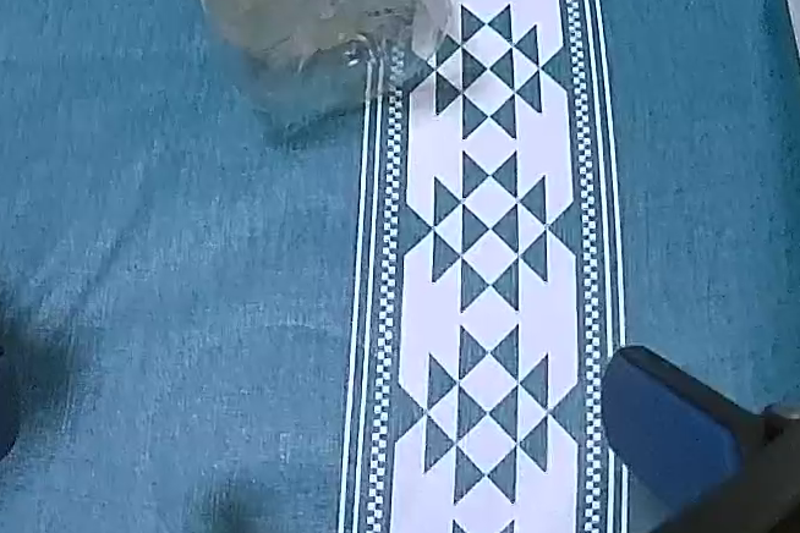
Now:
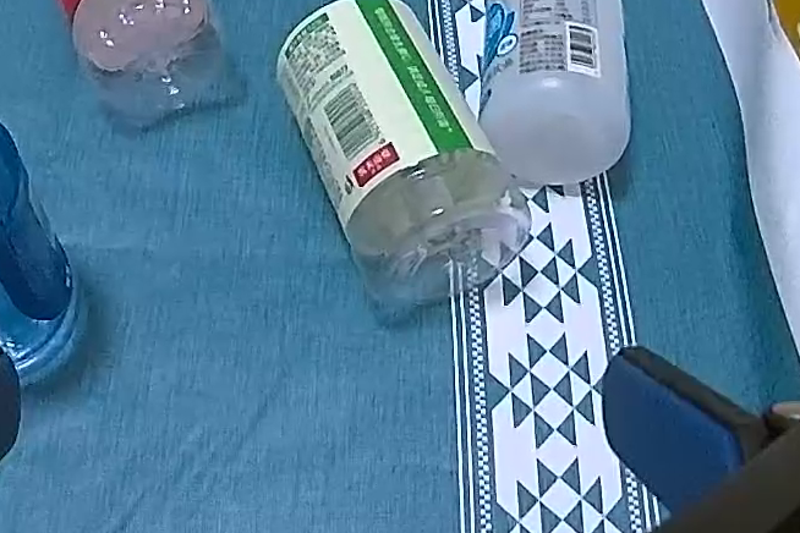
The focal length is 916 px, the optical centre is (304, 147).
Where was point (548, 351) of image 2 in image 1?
[491, 176]
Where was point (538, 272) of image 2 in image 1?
[487, 68]
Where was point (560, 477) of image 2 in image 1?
[491, 353]
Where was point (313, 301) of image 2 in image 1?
[191, 112]
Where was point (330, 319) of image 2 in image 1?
[209, 134]
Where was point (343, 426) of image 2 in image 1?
[209, 272]
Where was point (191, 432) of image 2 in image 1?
[32, 279]
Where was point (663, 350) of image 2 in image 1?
[655, 177]
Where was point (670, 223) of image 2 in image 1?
[678, 4]
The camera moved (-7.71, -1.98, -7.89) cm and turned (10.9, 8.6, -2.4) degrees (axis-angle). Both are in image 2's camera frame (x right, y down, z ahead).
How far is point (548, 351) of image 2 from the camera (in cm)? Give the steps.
Same point in image 1: (491, 176)
Lens distortion: too large to triangulate
Estimated depth ≈ 32.2 cm
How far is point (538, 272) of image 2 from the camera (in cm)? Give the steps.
Same point in image 1: (487, 68)
Lens distortion: small
Corrected for the turn = (487, 68) rotated by (-10.9, -8.6, 2.4) degrees = (347, 248)
Shift in x = 347 - 538 = -191 px
Pixels from centre = 347 - 304 = 43 px
Depth = (focal length * move right - pixels from centre * move ahead) / shift = (916 * (-7.71) - 43 * (-7.89)) / (-191) = (-7062.36 - (-339.27)) / (-191) = -6723.09 / (-191) = 35.2 cm
